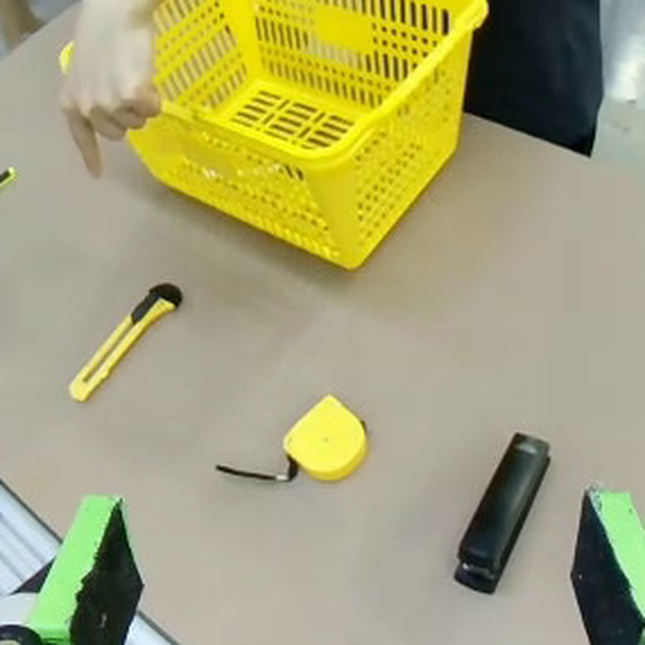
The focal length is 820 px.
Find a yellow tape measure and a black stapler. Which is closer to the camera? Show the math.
Yellow tape measure: pixel (324, 437), depth ≈ 63.9 cm
Black stapler: pixel (501, 512), depth ≈ 55.9 cm
Depths: 55.9 < 63.9
Closer: black stapler
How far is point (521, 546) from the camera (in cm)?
58.3
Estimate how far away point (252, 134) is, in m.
0.633
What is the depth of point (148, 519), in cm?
64.3
